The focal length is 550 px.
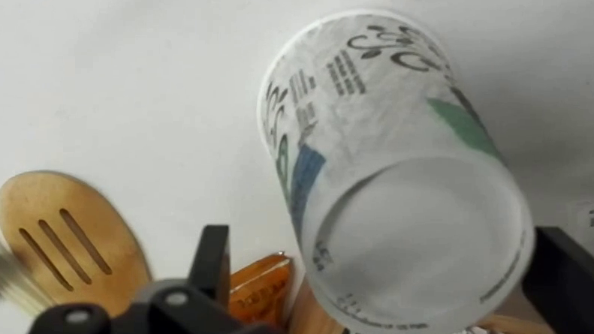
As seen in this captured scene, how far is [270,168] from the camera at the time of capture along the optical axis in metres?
0.258

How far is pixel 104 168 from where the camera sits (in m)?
0.253

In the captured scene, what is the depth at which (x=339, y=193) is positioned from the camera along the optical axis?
144mm

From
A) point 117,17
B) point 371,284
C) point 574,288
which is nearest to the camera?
point 574,288

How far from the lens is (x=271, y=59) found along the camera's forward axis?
0.236 m

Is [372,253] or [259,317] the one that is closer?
[372,253]

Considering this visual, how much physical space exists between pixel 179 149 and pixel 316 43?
79mm

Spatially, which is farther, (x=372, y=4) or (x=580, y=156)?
(x=580, y=156)

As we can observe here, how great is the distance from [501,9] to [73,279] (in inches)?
9.19

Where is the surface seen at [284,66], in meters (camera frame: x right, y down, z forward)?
(-0.005, -0.041, 0.229)

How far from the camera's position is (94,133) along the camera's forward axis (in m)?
0.245

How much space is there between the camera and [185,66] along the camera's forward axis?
23.5cm

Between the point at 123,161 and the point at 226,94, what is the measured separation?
0.192ft

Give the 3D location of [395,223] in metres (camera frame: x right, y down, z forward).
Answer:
(0.027, 0.015, 0.150)

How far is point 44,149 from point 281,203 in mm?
112

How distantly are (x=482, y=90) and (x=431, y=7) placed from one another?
0.145ft

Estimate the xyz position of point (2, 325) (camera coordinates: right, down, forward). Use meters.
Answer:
(-0.159, 0.086, 0.287)

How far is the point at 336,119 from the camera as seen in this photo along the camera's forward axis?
0.547 ft

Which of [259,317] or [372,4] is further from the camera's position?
[259,317]

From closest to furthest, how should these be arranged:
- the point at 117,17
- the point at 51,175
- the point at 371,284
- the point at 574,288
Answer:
the point at 574,288 → the point at 371,284 → the point at 117,17 → the point at 51,175

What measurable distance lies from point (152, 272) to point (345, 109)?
0.159m

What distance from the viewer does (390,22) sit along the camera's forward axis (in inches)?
8.91

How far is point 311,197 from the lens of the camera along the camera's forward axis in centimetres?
15.3
